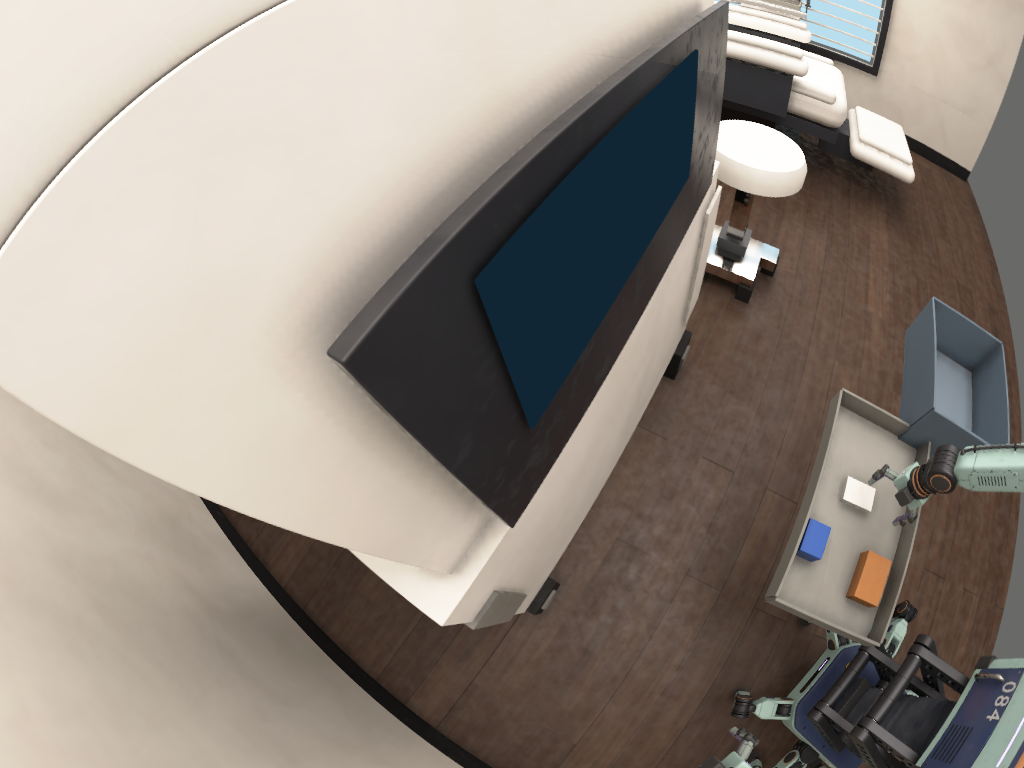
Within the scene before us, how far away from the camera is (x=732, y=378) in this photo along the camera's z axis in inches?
60.81

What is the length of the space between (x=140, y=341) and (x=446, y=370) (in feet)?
0.53

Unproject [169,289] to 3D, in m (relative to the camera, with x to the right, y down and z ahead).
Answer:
(-0.137, -0.038, 0.128)

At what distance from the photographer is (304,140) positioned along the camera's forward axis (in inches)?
5.90

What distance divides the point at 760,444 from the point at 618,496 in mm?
585

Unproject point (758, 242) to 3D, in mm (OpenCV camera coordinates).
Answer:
(1154, -663, 1680)

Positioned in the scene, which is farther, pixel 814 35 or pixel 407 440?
pixel 814 35

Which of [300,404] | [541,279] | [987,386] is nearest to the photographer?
[300,404]

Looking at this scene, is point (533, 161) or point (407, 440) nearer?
point (533, 161)

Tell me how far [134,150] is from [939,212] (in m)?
3.80

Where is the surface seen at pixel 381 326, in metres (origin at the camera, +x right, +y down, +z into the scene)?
(-0.058, -0.026, 0.181)

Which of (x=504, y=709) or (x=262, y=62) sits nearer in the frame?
(x=262, y=62)

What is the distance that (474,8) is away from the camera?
0.586ft

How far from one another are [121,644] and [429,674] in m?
1.01

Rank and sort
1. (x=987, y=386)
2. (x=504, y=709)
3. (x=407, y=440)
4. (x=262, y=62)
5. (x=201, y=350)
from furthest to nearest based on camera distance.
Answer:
(x=504, y=709) → (x=987, y=386) → (x=407, y=440) → (x=201, y=350) → (x=262, y=62)

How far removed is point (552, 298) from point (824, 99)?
8.266 feet

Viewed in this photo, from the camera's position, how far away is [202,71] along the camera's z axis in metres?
0.10

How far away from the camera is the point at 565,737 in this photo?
1.04 metres

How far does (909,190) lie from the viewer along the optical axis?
1.89 metres

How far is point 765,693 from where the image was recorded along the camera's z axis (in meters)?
0.97

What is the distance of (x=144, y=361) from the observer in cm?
12.8

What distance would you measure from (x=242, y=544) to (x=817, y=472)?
209.7 centimetres

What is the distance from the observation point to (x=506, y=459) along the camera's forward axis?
38.5 centimetres
